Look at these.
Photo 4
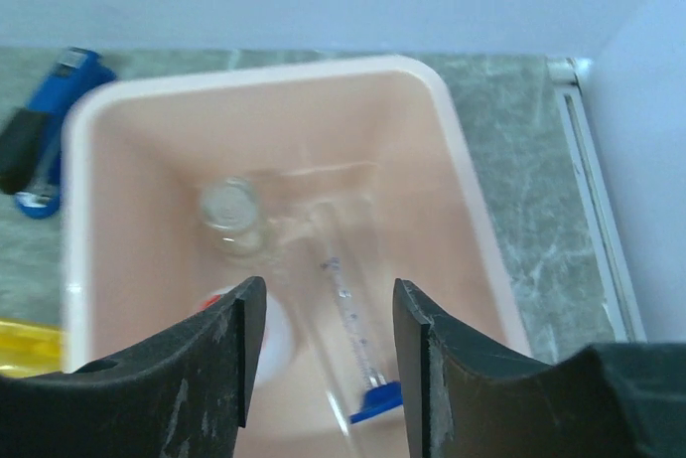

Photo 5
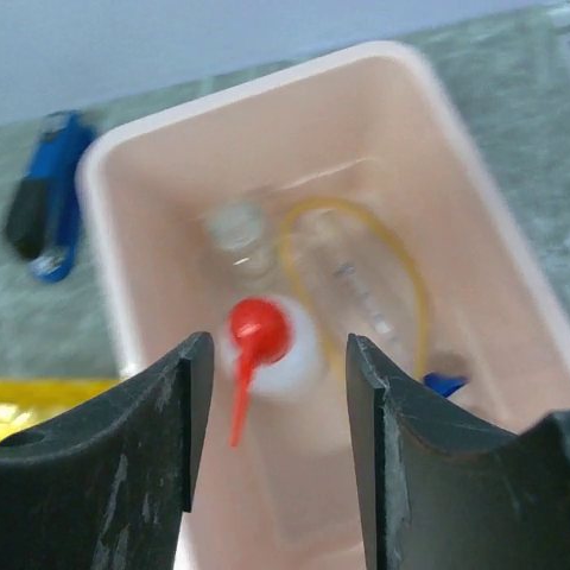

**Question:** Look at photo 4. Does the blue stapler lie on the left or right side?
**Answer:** Left

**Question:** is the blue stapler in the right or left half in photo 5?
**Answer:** Left

